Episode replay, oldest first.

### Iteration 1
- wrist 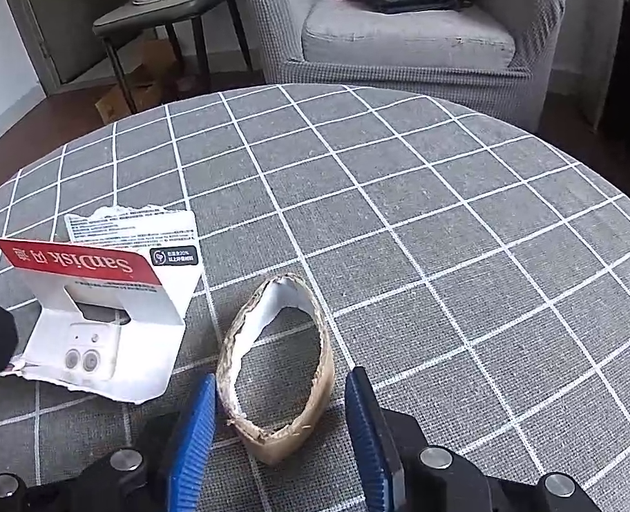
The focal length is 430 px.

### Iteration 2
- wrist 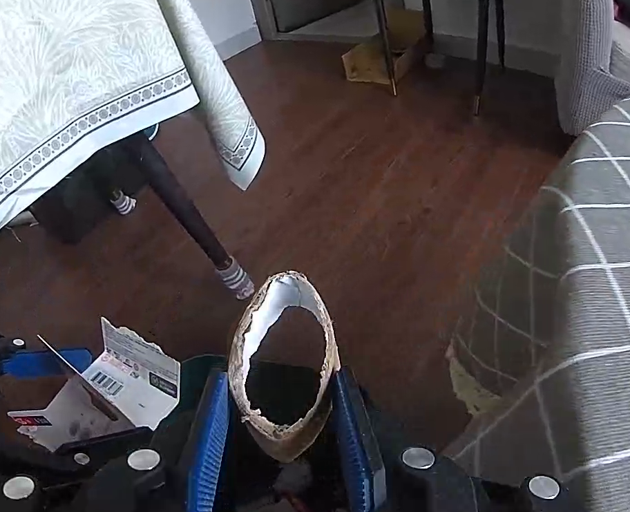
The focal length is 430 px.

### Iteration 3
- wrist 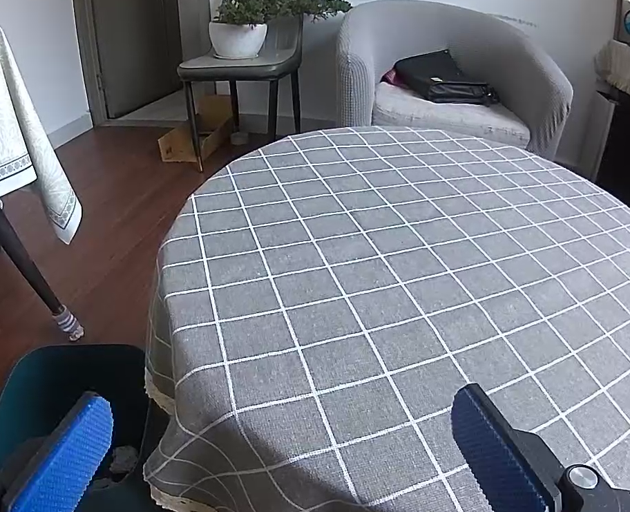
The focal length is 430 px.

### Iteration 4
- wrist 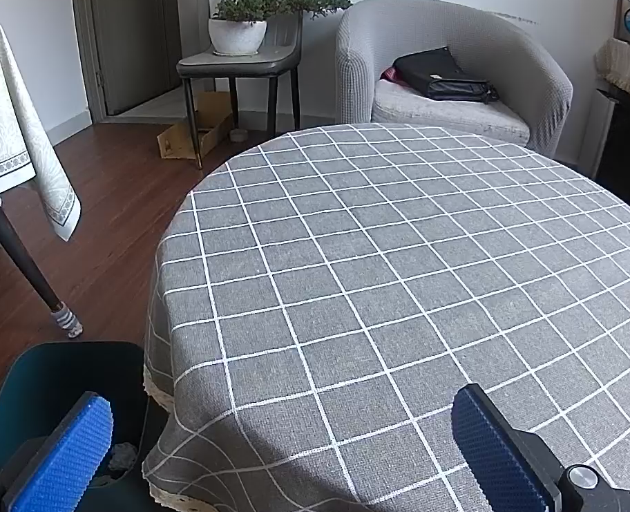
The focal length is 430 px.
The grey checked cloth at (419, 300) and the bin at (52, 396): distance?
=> 582 millimeters.
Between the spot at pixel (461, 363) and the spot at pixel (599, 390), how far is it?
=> 92 millimeters.
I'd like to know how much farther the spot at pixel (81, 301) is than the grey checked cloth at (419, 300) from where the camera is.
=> 727 millimeters.
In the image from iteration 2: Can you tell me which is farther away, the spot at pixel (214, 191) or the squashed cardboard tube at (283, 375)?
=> The spot at pixel (214, 191).
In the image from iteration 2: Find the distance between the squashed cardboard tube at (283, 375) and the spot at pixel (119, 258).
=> 746 millimeters.
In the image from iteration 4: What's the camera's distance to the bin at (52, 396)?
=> 545 millimeters.
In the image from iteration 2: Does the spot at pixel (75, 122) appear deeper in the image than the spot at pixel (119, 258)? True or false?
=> False.
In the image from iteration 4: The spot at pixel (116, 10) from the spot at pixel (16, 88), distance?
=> 2069 millimeters.
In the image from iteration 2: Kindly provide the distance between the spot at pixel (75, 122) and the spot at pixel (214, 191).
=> 720 millimeters.
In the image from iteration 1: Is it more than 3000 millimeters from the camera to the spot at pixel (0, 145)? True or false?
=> False.
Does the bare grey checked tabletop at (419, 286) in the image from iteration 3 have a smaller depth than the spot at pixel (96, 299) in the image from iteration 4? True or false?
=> True.
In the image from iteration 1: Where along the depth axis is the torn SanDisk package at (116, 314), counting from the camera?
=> 156 millimeters.
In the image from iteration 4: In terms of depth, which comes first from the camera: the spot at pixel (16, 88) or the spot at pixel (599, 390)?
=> The spot at pixel (599, 390).
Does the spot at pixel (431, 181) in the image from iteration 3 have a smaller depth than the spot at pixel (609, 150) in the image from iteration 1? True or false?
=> True.
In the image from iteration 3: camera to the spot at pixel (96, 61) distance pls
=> 2058 millimeters.
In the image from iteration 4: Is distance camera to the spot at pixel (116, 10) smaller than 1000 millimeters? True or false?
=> False.
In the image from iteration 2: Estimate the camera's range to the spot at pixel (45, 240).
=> 1132 millimeters.
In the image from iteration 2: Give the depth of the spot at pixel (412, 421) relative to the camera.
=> 610 millimeters.
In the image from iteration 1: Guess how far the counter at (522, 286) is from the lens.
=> 155 millimeters.
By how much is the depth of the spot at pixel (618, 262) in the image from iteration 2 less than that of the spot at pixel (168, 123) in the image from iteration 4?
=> 2023 millimeters.
